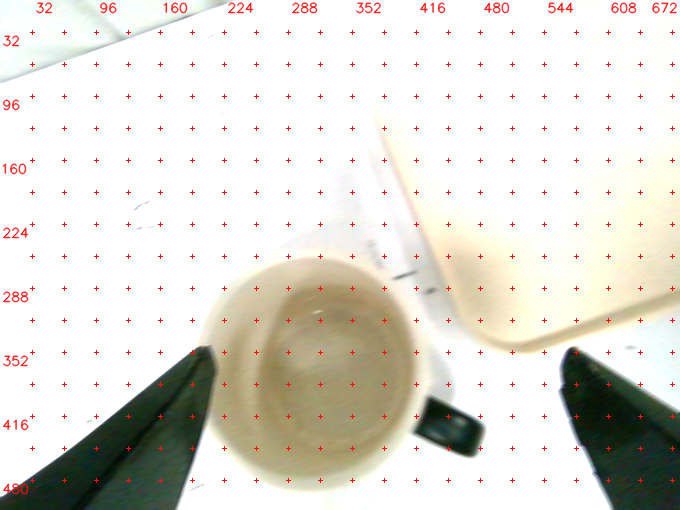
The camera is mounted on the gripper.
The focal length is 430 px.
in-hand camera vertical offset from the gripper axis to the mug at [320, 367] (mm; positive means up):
-109
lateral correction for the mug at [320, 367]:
left
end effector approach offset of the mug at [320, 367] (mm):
107
